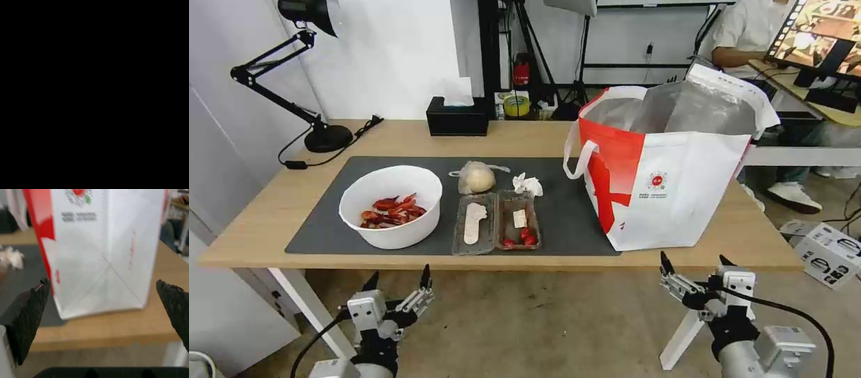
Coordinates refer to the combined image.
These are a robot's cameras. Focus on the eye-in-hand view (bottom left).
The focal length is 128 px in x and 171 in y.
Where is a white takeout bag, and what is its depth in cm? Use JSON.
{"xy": [103, 249], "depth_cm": 24.0}
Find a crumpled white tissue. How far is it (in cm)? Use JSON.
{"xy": [11, 257], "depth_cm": 44.1}
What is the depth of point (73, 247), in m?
0.23
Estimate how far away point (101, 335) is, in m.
0.27
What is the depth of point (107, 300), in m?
0.29
